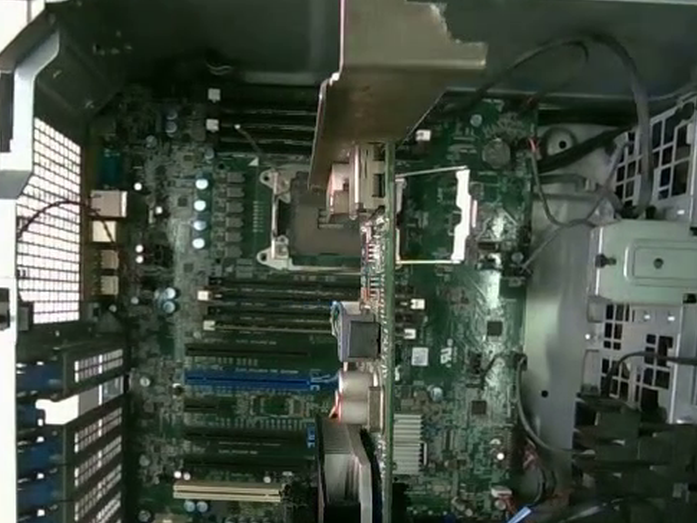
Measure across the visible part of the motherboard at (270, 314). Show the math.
True span ≈ 29.1 cm
Edges: (115, 314), (520, 314)
Span in pixels = 520 − 115 = 405 px
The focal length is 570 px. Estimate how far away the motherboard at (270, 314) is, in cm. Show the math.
Depth = focal length × true span / span in pixels = 570 × 29.1 / 405 = 41.0 cm
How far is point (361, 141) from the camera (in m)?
0.128
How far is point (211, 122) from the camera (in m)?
0.377
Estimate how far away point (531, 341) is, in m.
0.421
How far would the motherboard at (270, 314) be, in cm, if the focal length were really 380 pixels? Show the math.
Depth = focal length × true span / span in pixels = 380 × 29.1 / 405 = 27.3 cm
